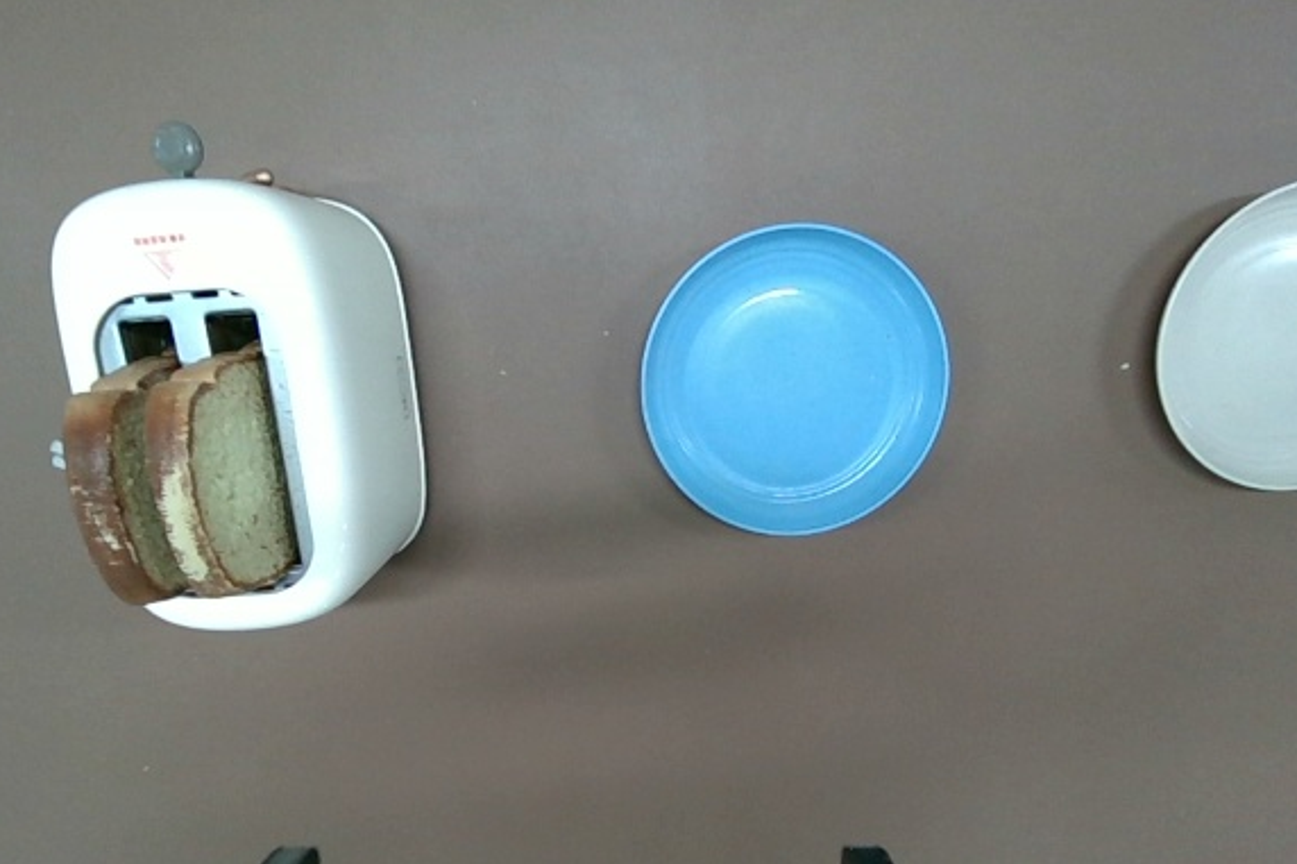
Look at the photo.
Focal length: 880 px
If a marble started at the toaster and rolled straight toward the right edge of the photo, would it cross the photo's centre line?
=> yes
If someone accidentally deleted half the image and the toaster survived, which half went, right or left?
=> right
